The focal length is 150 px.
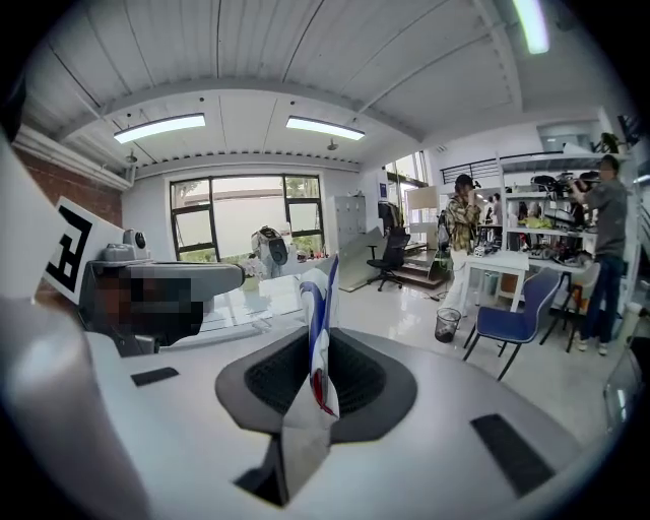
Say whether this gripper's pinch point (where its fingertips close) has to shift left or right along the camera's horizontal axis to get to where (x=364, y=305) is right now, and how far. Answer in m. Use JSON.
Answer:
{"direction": "right", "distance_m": 0.619}

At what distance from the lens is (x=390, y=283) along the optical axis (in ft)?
8.986

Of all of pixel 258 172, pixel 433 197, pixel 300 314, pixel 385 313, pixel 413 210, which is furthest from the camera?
pixel 413 210

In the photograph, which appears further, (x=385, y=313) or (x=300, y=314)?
(x=385, y=313)

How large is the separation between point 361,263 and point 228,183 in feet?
11.300

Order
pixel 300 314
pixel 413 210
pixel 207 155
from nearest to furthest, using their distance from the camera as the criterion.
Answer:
pixel 300 314
pixel 207 155
pixel 413 210

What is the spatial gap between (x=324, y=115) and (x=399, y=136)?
1.635 metres

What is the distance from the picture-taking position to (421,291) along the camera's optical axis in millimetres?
2191

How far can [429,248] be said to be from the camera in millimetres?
4162

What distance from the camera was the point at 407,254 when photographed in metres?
3.725

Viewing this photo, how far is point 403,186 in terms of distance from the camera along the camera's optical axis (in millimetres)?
5209

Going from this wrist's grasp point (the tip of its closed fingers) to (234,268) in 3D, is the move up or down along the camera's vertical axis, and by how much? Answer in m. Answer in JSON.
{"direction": "up", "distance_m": 0.039}

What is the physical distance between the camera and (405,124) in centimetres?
201.5

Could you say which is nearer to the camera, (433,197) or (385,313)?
(385,313)

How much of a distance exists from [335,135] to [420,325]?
3322 millimetres

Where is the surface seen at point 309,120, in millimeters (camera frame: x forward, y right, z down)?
(1568, -154, -1677)

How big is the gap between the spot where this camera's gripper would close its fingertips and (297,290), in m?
0.747

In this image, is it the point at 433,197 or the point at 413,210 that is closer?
the point at 433,197

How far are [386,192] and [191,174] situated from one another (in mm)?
5294

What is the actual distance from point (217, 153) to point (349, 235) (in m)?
3.369

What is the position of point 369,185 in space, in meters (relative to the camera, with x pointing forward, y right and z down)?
(4.299, 1.433, -2.067)

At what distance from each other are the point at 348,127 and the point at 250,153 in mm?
2094

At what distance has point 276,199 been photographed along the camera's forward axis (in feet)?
11.407

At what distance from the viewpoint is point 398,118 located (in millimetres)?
1873

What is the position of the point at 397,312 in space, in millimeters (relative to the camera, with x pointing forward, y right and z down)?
(1795, 980, 754)

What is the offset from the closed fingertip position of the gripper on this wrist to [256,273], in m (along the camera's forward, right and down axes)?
(0.760, -0.379, 0.064)

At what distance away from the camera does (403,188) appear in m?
5.225
